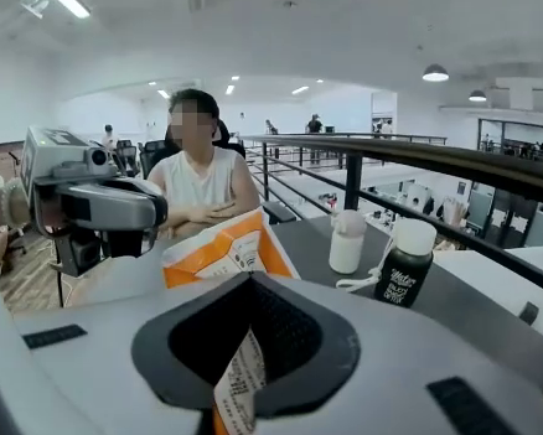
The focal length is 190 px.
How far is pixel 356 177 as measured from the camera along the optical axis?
2.634 ft

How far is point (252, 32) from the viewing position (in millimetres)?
2266

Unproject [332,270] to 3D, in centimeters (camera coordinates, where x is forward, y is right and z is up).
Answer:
(43.8, 14.4, -12.7)

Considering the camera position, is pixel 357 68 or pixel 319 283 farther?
pixel 357 68

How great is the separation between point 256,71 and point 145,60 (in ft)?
6.88

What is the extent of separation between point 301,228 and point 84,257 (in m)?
0.57

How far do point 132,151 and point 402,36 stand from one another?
20.767 feet

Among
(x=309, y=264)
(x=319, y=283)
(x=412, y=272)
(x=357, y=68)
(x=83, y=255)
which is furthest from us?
(x=357, y=68)

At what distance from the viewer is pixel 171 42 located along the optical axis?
6.972 ft

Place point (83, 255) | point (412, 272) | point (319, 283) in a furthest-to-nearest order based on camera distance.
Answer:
point (319, 283) → point (412, 272) → point (83, 255)

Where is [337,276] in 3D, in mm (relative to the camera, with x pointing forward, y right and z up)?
(418, 149, -136)

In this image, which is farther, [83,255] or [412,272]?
[412,272]

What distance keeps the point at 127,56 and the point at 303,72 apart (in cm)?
337.4

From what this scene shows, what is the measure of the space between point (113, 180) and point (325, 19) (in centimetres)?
407.8

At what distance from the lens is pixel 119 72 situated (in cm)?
219.0

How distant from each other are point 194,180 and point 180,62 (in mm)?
3384

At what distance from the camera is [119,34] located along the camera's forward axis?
166.9 centimetres

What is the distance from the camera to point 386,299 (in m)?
0.32

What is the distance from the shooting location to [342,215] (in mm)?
387

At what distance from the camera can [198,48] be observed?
7.636 ft

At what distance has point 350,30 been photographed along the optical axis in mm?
2312

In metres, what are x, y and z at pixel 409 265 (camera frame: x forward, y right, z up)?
(0.271, 0.221, -0.083)
